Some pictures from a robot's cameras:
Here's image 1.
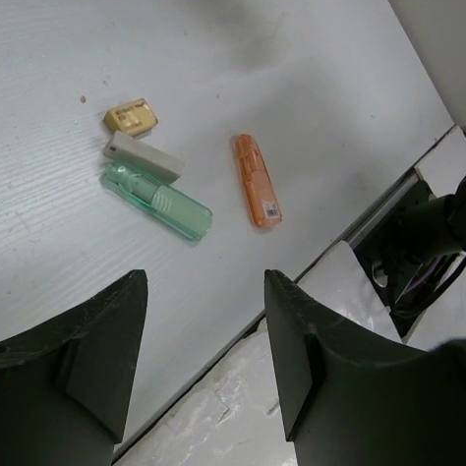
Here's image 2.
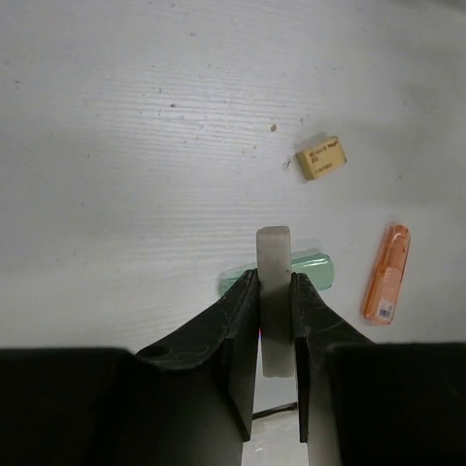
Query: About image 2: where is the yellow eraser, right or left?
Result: Right
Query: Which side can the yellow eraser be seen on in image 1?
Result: Left
